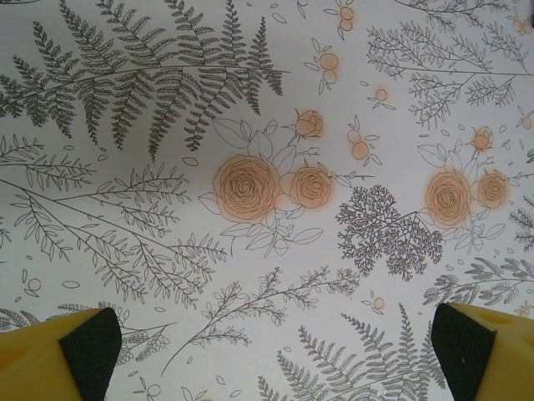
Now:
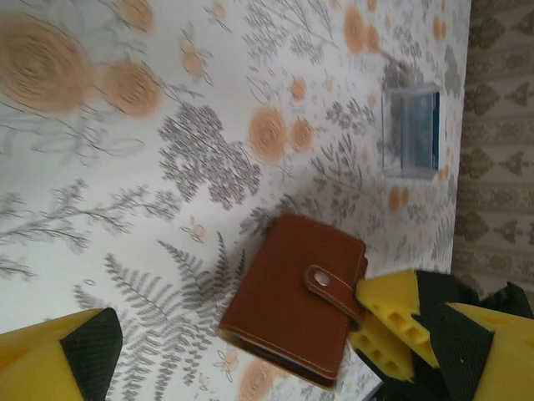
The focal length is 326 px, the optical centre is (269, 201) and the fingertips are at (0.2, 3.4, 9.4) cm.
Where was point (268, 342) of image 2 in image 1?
out of view
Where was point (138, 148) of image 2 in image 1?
[319, 234]
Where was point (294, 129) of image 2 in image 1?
[481, 185]
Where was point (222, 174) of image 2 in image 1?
[398, 246]
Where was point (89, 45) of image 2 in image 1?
[277, 162]
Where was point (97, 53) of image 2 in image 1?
[282, 166]
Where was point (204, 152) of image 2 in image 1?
[378, 228]
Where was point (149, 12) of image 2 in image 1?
[320, 120]
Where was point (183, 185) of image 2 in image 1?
[361, 262]
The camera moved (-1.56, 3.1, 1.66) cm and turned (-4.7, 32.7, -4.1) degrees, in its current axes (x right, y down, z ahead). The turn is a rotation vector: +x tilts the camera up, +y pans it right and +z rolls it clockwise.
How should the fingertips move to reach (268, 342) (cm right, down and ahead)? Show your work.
Same point in image 1: out of view, so can't triangulate
Depth by eye ≈ 17.8 cm
Right of the camera = (x − centre x) × depth ÷ focal length = (268 − 269) × 17.8 ÷ 326 = -0.1 cm
Down from the camera = (y − centre y) × depth ÷ focal length = (342 − 201) × 17.8 ÷ 326 = 7.7 cm
From the fingertips = (right, down, depth) − fingertips = (-0.1, 7.7, 17.8) − (0.2, 3.4, 9.4) = (-0.3, 4.3, 8.4) cm
Would the fingertips close on that exact spot? no
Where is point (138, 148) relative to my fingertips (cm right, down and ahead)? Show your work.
Same point in image 1: (319, 234)
Lens distortion: small
Without the rotation = (319, 234) rotated by (4.7, -32.7, 4.1) degrees = (123, 205)
Disparity in y = 205 − 148 = 57 px
Pixels from centre = 205 − 201 = 4 px
Depth = (focal length × move down − pixels from centre × move ahead) ÷ disparity = (326 × 3.1 − 4 × 1.66) ÷ 57 = (1010.6 − 6.64) ÷ 57 = 1003.96 ÷ 57 = 17.6 cm
Right of the camera = (x − centre x) × depth ÷ focal length = (138 − 269) × 17.6 ÷ 326 = -7.1 cm
Down from the camera = (y − centre y) × depth ÷ focal length = (148 − 201) × 17.6 ÷ 326 = -2.9 cm
From the fingertips = (right, down, depth) − fingertips = (-7.1, -2.9, 17.6) − (0.2, 3.4, 9.4) = (-7.3, -6.3, 8.2) cm
Would the fingertips close on that exact spot? no
